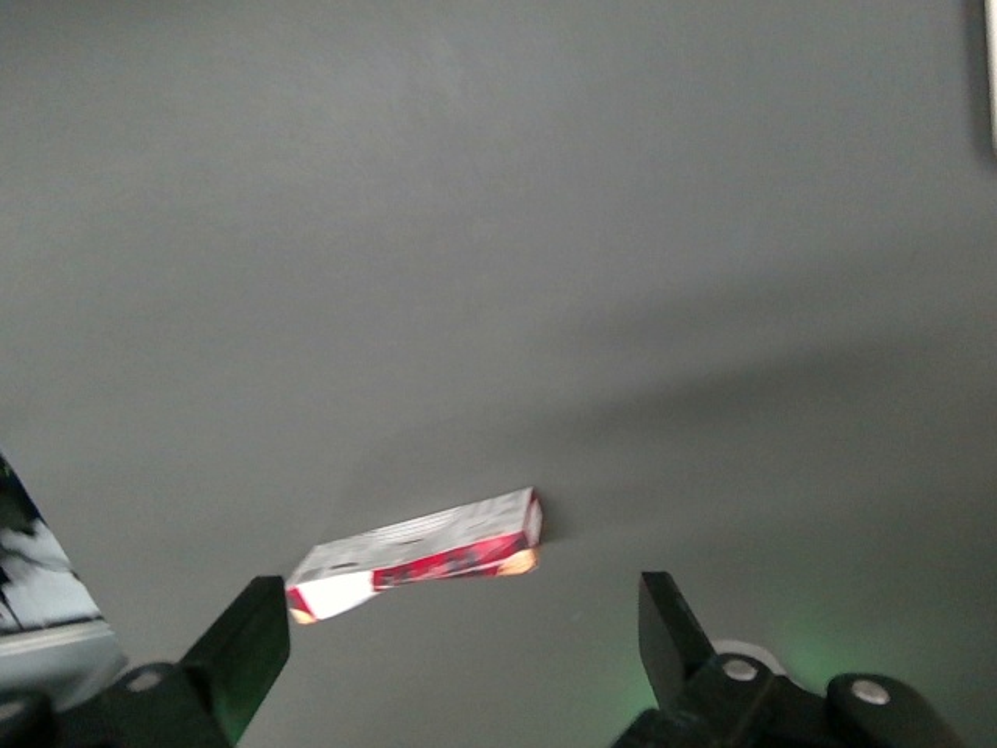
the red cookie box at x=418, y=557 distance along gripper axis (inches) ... 13
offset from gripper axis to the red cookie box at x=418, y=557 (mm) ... 59 left; 158 down
